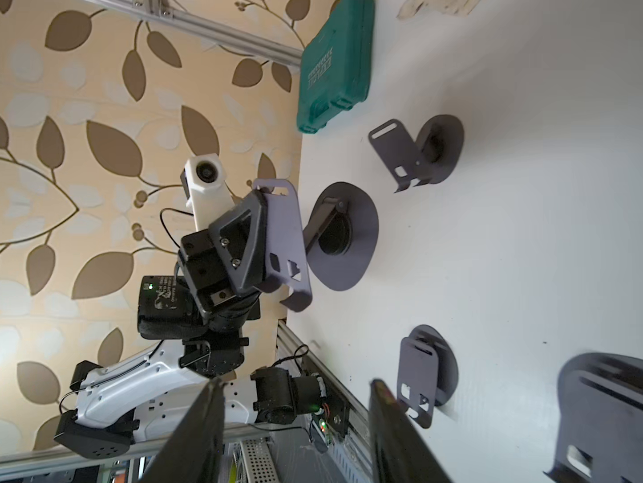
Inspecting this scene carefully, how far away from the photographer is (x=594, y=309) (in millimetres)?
255

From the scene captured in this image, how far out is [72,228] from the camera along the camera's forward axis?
2.209 feet

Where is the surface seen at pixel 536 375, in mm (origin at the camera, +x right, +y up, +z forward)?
(187, -110, 288)

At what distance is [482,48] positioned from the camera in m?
0.344

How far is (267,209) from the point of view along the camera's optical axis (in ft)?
0.751

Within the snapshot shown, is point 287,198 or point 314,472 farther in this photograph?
point 314,472

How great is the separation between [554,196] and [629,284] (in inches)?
3.13

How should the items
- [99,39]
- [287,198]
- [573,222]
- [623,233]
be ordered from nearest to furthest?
[287,198] < [623,233] < [573,222] < [99,39]

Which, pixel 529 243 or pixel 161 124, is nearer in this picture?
pixel 529 243

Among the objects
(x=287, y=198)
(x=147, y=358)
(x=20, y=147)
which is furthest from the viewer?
(x=20, y=147)

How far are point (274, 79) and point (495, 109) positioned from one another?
67.5 cm

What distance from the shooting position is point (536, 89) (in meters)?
0.294

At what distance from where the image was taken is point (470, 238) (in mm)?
348

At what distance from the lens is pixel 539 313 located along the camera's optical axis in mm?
287

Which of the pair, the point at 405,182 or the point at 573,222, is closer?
the point at 573,222

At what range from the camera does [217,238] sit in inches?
10.56

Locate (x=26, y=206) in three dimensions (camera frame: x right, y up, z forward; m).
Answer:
(-0.689, 0.076, 0.629)

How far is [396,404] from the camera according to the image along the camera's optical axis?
3.44 inches

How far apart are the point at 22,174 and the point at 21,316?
313 millimetres

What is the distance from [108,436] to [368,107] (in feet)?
2.076

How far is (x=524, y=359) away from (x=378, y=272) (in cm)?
22.5

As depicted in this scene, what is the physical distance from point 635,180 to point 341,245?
1.351 feet

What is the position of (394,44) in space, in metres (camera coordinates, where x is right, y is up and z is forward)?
(0.113, 0.293, 0.481)
